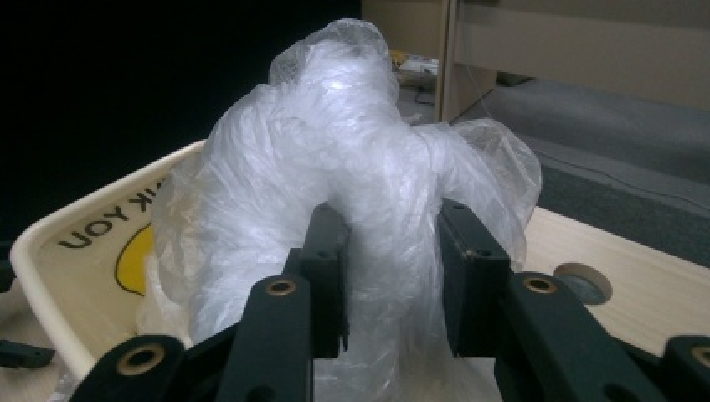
From the camera, how far is the spot at pixel <416, 113>, in inches? No need to be exact.
77 inches.
Compute the depth of the spot at pixel <504, 114> in camera coordinates. Give it in inches. No need to be exact.
73 inches.
Depth-wise, the spot at pixel <124, 139> or the spot at pixel <478, 257>: which comes first?
The spot at pixel <478, 257>.
does the spot at pixel <618, 305> exceed 31 inches in distance from the camera
(Y/N)
N.
Which of the spot at pixel <153, 114> or the spot at pixel <565, 237> is the shorter distance from the camera?
The spot at pixel <565, 237>.
Next, the distance between the spot at pixel <565, 237> and the spot at pixel <618, 305>. Give it in inches. No need to be exact.
3 inches.
